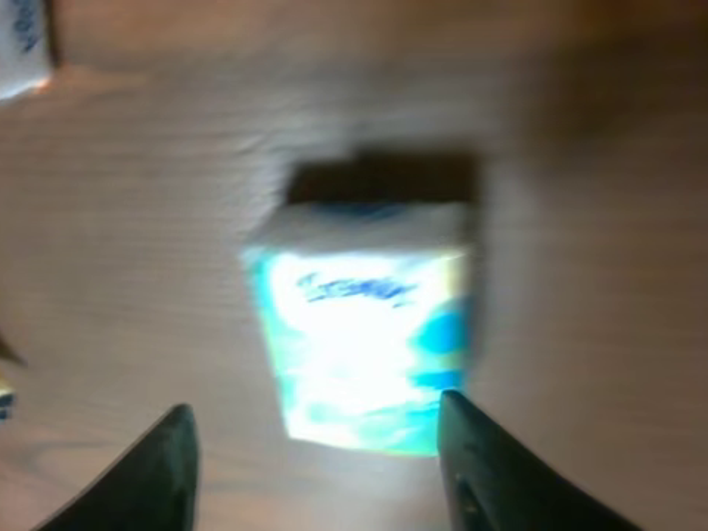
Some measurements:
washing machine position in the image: Washing machine not found.
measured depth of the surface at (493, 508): 2.9 inches.
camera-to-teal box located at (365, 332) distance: 4.5 inches.
